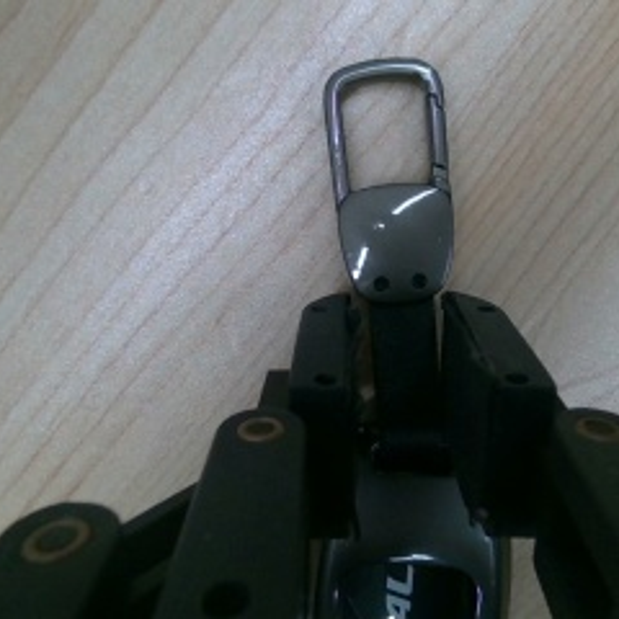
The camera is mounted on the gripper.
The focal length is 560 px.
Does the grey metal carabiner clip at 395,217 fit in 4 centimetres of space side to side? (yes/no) Yes
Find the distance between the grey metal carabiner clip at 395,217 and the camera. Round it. About 8 centimetres
